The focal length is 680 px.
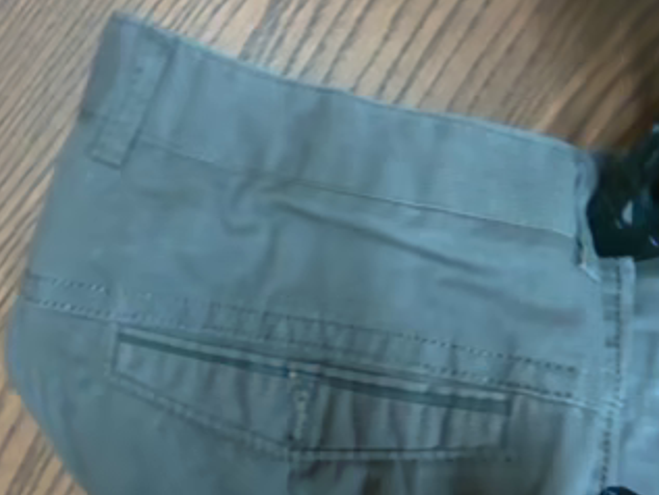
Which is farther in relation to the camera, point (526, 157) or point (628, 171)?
point (526, 157)

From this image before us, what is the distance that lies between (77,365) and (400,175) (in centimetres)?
14.9

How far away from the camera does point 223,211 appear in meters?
0.270

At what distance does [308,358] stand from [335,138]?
89 millimetres

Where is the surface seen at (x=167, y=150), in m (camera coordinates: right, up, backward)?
(-0.065, 0.039, -0.269)

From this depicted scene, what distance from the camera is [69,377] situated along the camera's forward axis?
26.1 centimetres

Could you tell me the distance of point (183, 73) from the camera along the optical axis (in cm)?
27.0

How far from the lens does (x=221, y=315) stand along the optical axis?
0.266m

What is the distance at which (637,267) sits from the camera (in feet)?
0.905

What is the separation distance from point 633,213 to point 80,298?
20.8 centimetres

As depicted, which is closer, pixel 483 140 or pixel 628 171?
pixel 628 171

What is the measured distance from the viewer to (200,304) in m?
0.266

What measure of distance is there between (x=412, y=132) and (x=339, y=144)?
0.030 meters

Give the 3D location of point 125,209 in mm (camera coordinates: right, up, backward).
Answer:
(-82, 15, -267)

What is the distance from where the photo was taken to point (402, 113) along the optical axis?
10.85 inches

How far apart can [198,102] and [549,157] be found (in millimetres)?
143

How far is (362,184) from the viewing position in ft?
0.898

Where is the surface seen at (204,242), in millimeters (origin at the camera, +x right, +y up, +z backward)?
(-50, 2, -269)

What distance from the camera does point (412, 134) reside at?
0.276 m
